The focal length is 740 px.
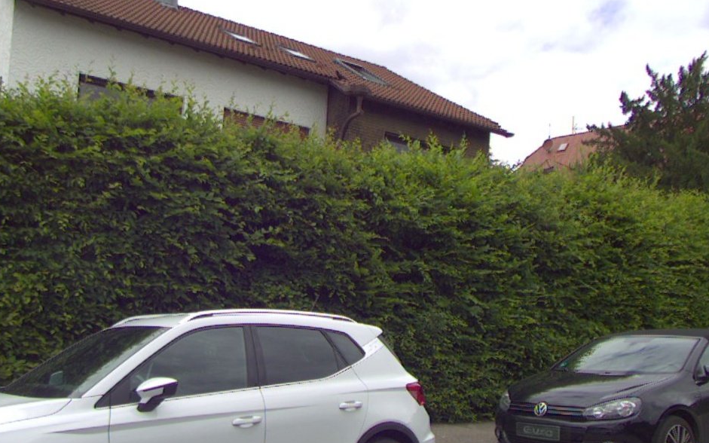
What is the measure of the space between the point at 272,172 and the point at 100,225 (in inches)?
95.8

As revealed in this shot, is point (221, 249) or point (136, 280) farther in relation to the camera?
point (221, 249)

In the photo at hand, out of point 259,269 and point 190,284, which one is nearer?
point 190,284

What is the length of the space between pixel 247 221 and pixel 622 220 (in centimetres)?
728

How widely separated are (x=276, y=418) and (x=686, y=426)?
4749 millimetres

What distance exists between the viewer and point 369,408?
5205mm

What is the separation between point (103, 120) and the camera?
841 cm

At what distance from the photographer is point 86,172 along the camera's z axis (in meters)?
8.05

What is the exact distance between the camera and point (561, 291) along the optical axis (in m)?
13.2

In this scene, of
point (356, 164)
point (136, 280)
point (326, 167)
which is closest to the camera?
point (136, 280)

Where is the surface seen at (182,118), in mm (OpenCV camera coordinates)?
(-2228, -1284, 9529)

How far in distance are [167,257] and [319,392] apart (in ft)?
13.0

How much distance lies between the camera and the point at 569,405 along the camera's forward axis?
7.36m

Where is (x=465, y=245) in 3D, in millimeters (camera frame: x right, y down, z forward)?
(1609, 367, 11628)

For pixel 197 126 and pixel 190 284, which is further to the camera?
pixel 197 126

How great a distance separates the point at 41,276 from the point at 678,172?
32.3m

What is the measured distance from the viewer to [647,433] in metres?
7.34

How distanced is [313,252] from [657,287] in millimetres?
7709

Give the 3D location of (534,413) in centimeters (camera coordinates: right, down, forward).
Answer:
(171, 180, 746)

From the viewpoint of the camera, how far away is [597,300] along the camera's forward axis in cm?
1348

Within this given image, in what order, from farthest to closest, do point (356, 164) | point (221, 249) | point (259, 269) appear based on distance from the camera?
point (356, 164)
point (259, 269)
point (221, 249)

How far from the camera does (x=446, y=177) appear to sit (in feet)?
38.8

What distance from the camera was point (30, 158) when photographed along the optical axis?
7.70 meters
